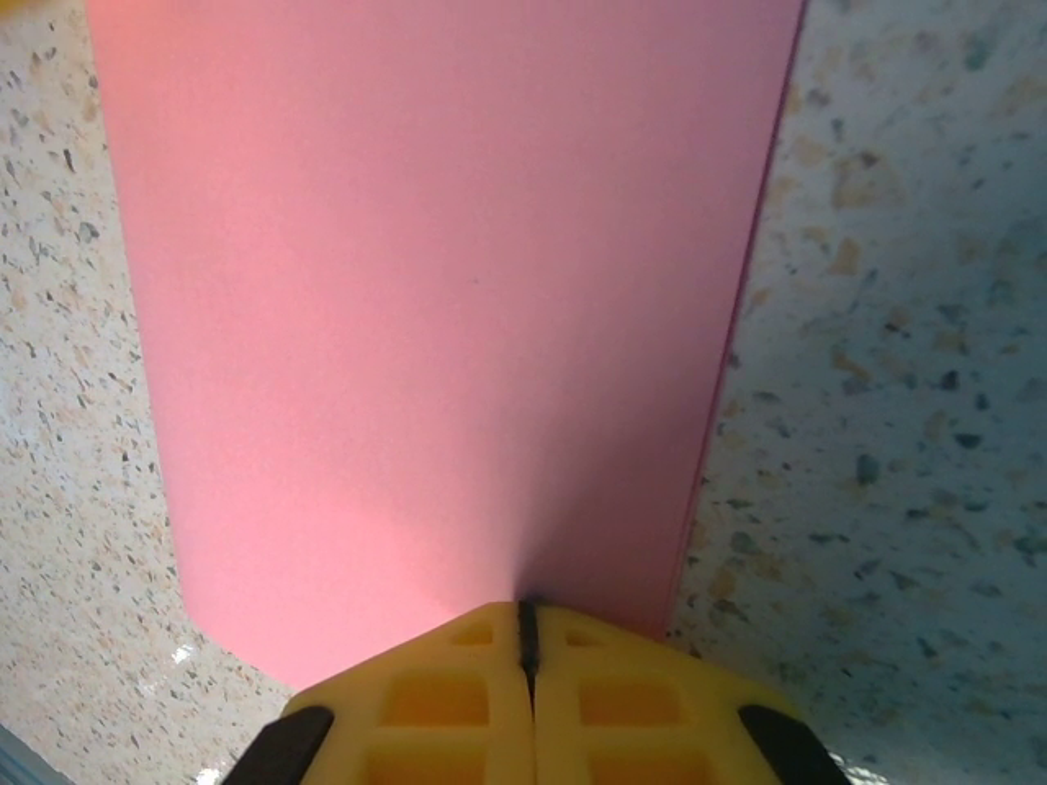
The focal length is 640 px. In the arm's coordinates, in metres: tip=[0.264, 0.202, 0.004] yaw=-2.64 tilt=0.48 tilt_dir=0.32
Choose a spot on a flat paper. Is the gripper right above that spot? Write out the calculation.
Flat paper: pixel (442, 296)
Going straight down, the gripper lands at: (536, 635)
Offset right in the image: about -0.012 m
Offset up in the image: about 0.049 m
Image right, in the arm's axes = (cos(yaw), sin(yaw)) = (cos(-2.64), sin(-2.64)) = (-0.877, -0.481)
Image up, in the arm's axes = (-sin(yaw), cos(yaw)) = (0.481, -0.877)
Move = offset right * image right + offset up * image up = -0.012 * (-0.877, -0.481) + 0.049 * (0.481, -0.877) = (0.034, -0.037) m
Target = tip + move = (0.264, 0.202) + (0.034, -0.037) = (0.298, 0.165) m
Distance to move = sqrt(0.034^2 + (-0.037)^2) = 0.050 m
Lined up (within 0.02 m)? 0.050 >= 0.02, so no
